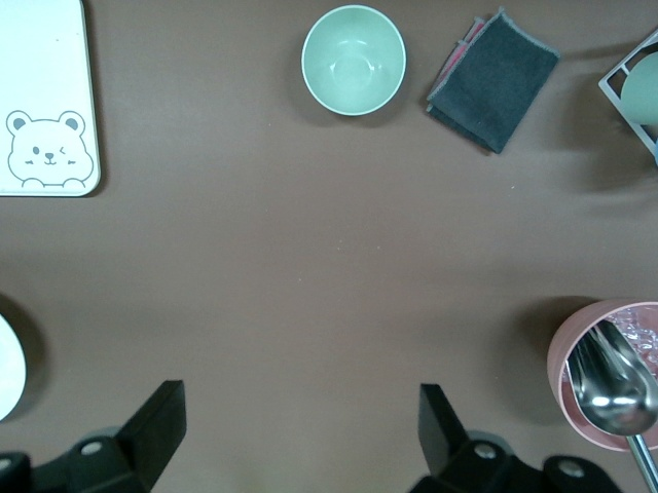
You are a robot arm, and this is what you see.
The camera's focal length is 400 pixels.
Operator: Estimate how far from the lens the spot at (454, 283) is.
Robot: 55.4 centimetres
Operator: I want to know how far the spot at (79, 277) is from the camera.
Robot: 56.2 centimetres
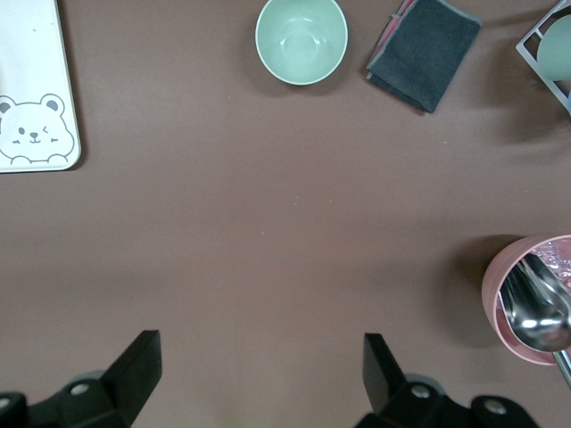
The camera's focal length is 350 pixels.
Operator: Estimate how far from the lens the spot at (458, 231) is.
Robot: 55.1 centimetres
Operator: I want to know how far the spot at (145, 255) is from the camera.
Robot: 55.5 centimetres
